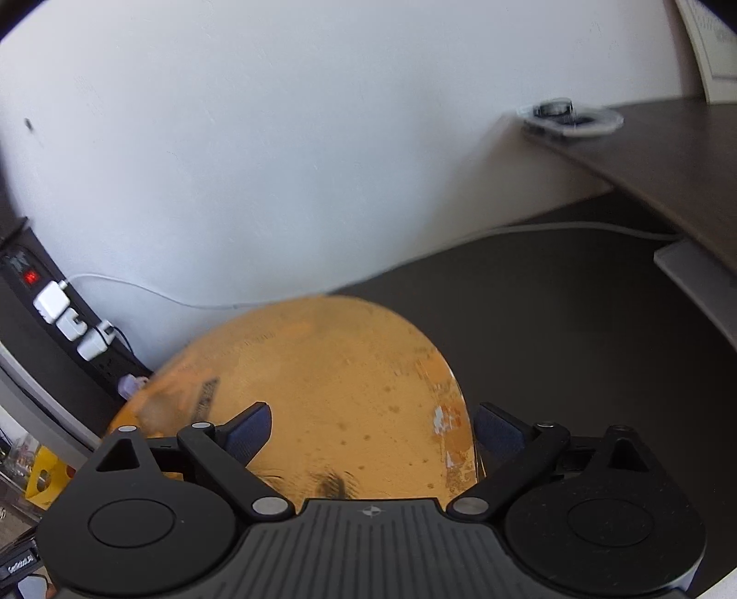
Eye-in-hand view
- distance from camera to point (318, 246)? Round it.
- about 44 cm
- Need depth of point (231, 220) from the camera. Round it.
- about 41 cm
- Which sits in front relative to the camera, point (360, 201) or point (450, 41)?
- point (450, 41)
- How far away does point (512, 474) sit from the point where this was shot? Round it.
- about 7 cm
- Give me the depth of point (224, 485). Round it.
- about 6 cm
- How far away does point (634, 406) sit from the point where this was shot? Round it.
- about 20 cm
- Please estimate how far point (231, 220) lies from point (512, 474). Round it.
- about 44 cm
